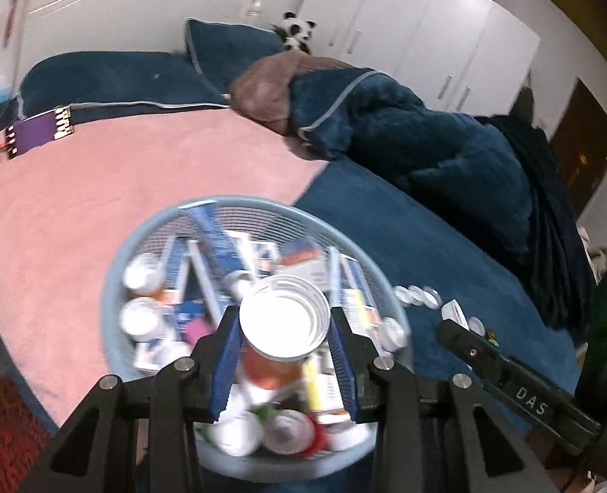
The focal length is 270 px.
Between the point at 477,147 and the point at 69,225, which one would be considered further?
the point at 477,147

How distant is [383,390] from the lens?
70mm

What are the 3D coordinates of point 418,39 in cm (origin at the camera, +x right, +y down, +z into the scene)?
(75.0, -130.3, 118.2)

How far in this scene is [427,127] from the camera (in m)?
0.655

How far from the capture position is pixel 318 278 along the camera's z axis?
17.7cm

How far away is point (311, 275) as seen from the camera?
0.176m

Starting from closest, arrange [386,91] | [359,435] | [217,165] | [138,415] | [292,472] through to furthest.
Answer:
[138,415]
[292,472]
[359,435]
[217,165]
[386,91]

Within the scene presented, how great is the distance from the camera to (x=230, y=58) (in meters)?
0.799

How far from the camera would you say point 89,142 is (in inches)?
13.58

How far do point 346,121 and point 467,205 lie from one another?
16.16 inches

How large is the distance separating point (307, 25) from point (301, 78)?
997 mm

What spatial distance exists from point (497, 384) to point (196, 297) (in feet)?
0.654

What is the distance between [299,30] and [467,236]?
58.28 inches

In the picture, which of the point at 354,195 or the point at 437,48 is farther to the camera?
the point at 437,48

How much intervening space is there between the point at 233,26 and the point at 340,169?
32.53 inches

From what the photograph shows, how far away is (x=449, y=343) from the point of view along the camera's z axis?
155mm

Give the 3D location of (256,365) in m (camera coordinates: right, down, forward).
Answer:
(-0.025, 0.065, 0.132)

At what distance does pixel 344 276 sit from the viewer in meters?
0.252

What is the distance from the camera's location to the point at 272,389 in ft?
0.422

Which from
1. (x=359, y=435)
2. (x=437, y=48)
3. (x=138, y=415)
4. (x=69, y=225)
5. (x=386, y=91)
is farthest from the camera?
(x=437, y=48)

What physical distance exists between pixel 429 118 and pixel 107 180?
80.3 cm

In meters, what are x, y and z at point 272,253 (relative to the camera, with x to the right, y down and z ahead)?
(-0.028, 0.007, 0.244)

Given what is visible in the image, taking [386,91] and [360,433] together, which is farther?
[386,91]
